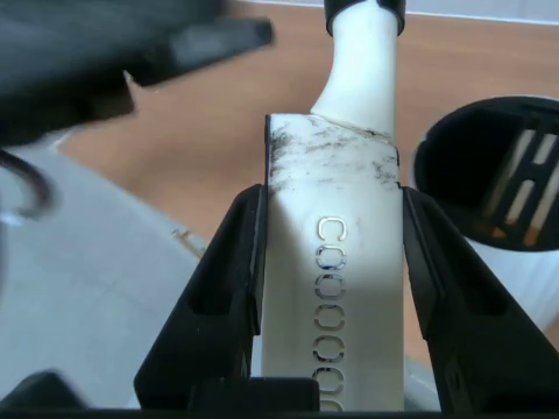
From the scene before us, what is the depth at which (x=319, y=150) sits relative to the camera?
126mm

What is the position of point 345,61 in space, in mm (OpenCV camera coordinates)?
(24, -54, 137)

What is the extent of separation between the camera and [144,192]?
0.72 metres

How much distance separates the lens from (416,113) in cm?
60.1

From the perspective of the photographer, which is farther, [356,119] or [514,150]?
[514,150]

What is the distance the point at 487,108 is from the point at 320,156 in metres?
0.22

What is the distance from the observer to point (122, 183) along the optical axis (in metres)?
0.76

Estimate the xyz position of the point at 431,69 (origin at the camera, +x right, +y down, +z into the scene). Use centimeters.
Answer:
(27.7, -25.6, 67.2)

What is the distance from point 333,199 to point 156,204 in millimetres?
610

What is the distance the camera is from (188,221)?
631 millimetres

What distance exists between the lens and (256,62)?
0.88 m

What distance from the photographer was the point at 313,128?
129mm

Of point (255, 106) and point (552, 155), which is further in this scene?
point (255, 106)

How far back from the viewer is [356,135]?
12.7 cm

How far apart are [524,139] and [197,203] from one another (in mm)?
499

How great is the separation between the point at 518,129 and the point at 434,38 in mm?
526

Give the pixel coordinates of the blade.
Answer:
(331, 303)
